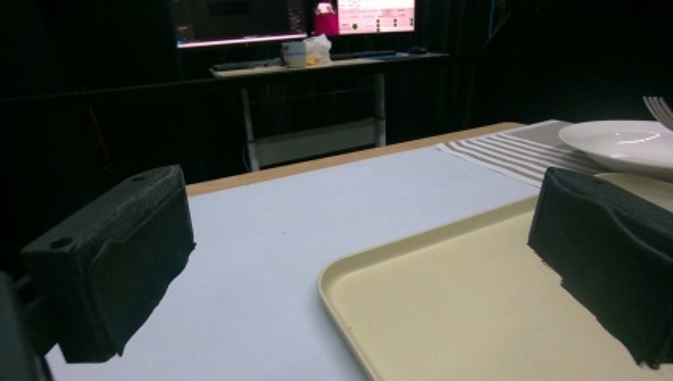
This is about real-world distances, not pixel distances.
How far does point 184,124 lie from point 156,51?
37.6 cm

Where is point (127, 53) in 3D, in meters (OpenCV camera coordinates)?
(-0.827, -0.545, 1.352)

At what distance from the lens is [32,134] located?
1.20 meters

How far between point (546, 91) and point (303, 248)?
1006 mm

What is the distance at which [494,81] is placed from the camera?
4.411 feet

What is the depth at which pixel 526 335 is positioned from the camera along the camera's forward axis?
0.683 feet

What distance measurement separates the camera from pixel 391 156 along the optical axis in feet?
1.76

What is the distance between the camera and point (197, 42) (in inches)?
58.99

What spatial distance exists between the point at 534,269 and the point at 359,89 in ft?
5.61

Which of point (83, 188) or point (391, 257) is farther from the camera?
point (83, 188)

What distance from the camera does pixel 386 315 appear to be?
0.760ft

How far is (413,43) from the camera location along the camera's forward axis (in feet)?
6.49

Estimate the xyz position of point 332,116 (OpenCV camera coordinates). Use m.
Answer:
(-0.023, -0.409, 1.904)

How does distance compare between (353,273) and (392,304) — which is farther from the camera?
(353,273)

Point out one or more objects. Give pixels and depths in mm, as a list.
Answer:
- plate (627, 143): 486 mm
- tray (445, 310): 232 mm

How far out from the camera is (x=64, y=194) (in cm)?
131.1

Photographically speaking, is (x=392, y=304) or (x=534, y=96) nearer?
(x=392, y=304)

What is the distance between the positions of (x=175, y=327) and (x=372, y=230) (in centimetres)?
18.7
